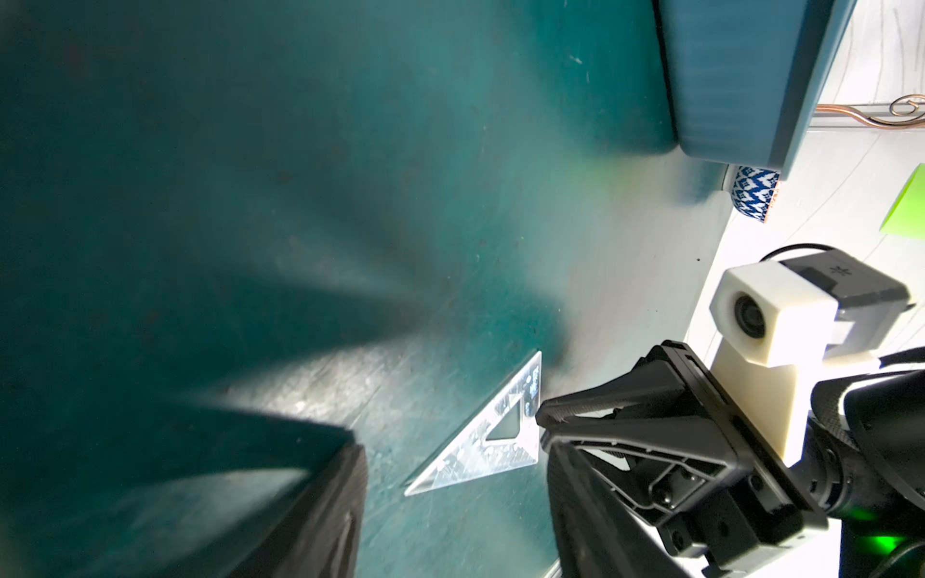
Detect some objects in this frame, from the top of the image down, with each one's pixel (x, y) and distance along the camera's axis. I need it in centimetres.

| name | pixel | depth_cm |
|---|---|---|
| blue plastic bin | [747, 78] | 15.3 |
| blue white patterned cup | [753, 192] | 41.0 |

